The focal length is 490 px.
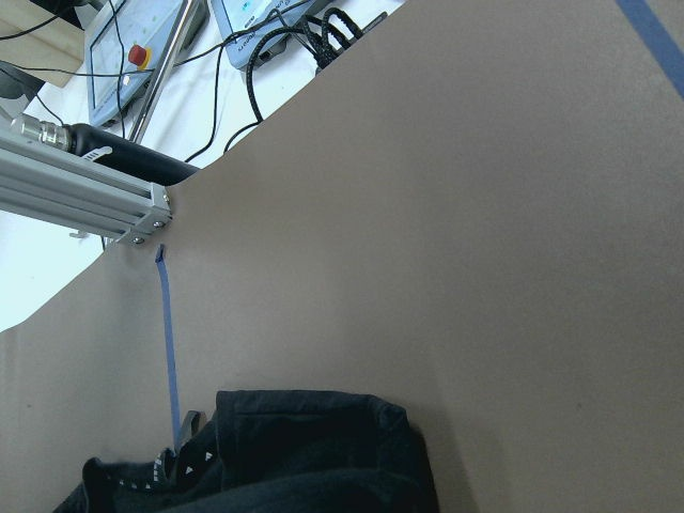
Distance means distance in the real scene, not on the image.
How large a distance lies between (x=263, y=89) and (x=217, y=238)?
0.252 meters

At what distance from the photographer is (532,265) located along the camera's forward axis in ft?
0.824

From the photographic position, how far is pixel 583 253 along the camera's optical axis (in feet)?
0.779

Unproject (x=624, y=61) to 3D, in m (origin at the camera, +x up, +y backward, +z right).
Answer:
(0.096, -0.245, 0.140)

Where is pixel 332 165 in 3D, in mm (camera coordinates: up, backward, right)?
(65, -355, -8)

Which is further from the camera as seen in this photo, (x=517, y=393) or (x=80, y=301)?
(x=80, y=301)

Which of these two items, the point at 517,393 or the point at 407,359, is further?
the point at 407,359

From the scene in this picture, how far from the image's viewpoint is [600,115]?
0.247 metres

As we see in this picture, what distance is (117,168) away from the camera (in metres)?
0.464

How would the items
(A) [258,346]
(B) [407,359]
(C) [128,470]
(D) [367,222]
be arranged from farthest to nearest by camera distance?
(C) [128,470] > (A) [258,346] > (D) [367,222] > (B) [407,359]

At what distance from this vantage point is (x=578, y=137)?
0.251 m

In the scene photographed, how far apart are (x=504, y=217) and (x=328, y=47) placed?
0.231 m

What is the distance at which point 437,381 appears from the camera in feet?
0.883

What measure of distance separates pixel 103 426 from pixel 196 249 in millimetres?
195

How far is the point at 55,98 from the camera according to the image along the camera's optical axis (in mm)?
1064

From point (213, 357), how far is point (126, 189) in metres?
0.170

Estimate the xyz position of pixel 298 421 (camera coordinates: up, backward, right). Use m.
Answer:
(-0.106, -0.314, -0.028)

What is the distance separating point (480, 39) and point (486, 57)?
0.014 m

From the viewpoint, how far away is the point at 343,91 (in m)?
0.364

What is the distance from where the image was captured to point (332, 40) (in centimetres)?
47.4

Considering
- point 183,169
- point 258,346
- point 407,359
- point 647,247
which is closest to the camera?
point 647,247

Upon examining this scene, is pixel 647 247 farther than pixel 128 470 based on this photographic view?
No

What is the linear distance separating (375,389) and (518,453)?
0.087m
